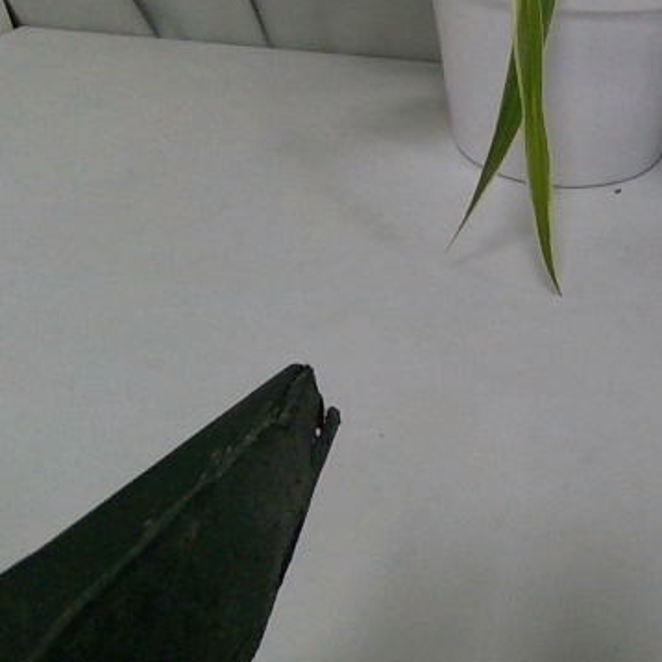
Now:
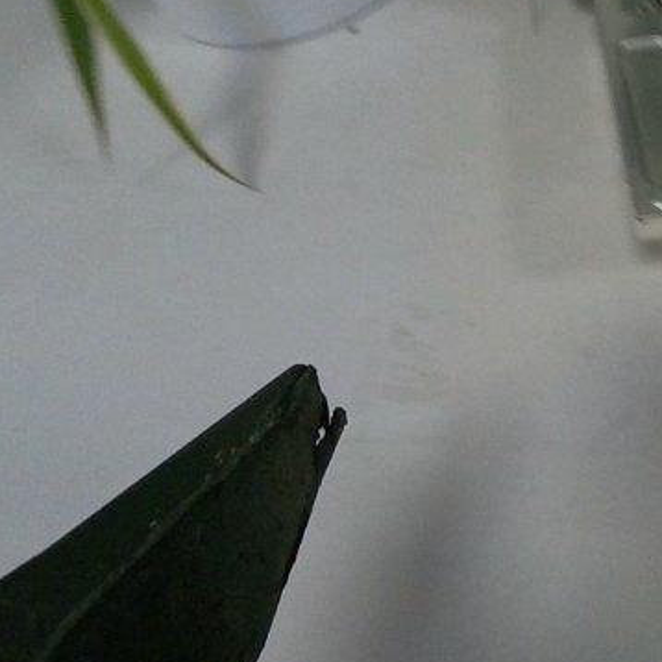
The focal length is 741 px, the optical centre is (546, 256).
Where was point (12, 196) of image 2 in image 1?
[344, 252]
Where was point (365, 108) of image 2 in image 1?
[639, 252]
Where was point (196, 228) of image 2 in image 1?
[510, 312]
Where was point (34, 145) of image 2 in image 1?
[357, 217]
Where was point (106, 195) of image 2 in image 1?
[426, 269]
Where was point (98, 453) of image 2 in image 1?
[453, 470]
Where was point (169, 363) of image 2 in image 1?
[504, 412]
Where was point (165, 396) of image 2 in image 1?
[505, 437]
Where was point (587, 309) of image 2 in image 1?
out of view
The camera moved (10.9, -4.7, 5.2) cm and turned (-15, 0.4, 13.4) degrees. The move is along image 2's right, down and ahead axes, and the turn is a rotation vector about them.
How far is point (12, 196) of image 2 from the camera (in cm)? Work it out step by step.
In image 1: (344, 252)
Lens distortion: too large to triangulate
Depth by eye ≈ 30.2 cm
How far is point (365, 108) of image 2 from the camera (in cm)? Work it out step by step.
In image 1: (639, 252)
Lens distortion: small
Without the rotation = (639, 252) rotated by (15, -0.4, -13.4) degrees = (611, 33)
Parallax in x = 611 - 365 = 246 px
Pixels from centre = 611 - 546 = 65 px
Depth = (focal length * move right - pixels from centre * move ahead) / parallax = (741 * 10.9 - 65 * 5.2) / 246 = (8076.9 - 338) / 246 = 7738.9 / 246 = 31.5 cm
